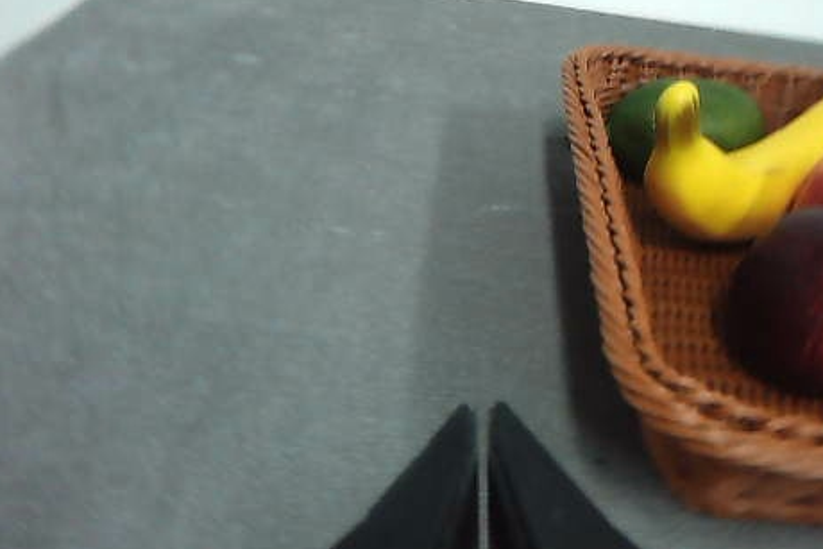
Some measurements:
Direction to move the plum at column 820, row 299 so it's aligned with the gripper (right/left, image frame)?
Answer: Left
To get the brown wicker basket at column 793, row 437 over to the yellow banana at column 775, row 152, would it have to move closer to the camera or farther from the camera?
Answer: Farther
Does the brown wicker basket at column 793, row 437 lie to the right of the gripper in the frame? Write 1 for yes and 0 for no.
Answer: 1
